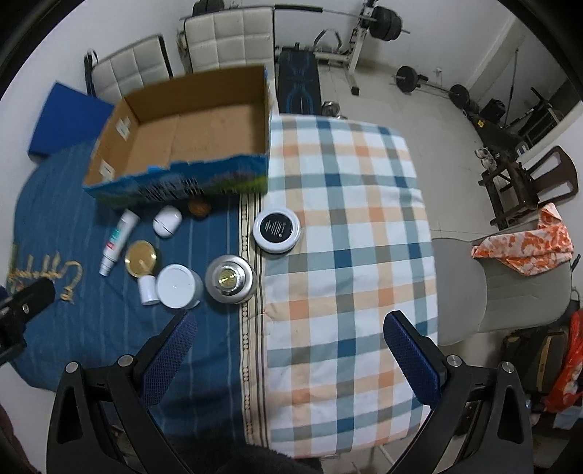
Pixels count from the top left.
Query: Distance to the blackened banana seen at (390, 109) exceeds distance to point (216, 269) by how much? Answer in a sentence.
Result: I don't see a blackened banana.
Query: What's the camera depth reading for the white tube seen at (116, 243)? Answer in a sentence.
Result: Its depth is about 31.8 centimetres.
Query: Where in the image do you see the gold lid, and how far from the camera (in centimeters)?
Result: (140, 258), 31.0 centimetres
Query: Could you estimate how far point (472, 180) is from the camera? Tell me briefly.
Result: Somewhere near 133.0 centimetres.
Query: Where in the image do you see the plaid cloth, and how far from the camera (in centimeters)?
Result: (346, 219), 36.8 centimetres
